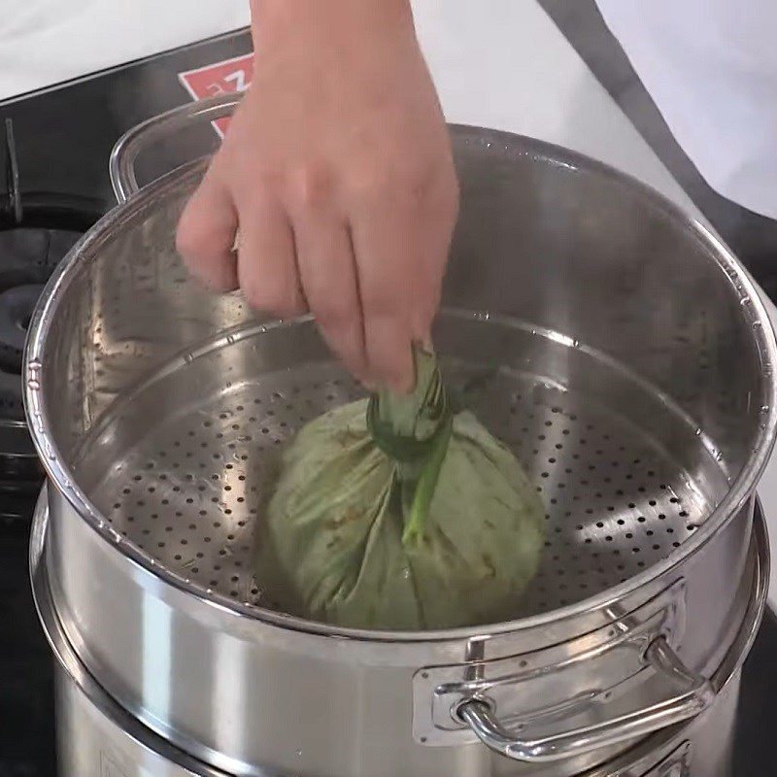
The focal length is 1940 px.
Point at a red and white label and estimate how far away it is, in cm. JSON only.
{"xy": [219, 82], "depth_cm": 123.8}
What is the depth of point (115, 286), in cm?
98.7
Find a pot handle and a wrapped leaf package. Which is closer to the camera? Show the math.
Pot handle: at (602, 729), depth ≈ 77.2 cm
Wrapped leaf package: at (400, 517), depth ≈ 96.8 cm
Depths: 77.2 < 96.8
Closer to the camera: pot handle
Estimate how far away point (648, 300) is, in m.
1.03
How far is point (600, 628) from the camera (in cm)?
76.4
